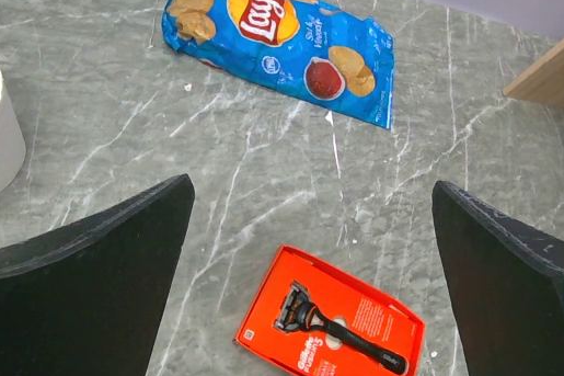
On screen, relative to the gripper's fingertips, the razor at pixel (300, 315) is lower.
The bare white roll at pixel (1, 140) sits 30.6 cm from the gripper's fingertips.
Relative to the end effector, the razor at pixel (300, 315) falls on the left.
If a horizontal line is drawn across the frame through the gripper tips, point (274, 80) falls above it.
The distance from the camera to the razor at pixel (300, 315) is 39.9 cm.
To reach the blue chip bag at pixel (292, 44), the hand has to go left.
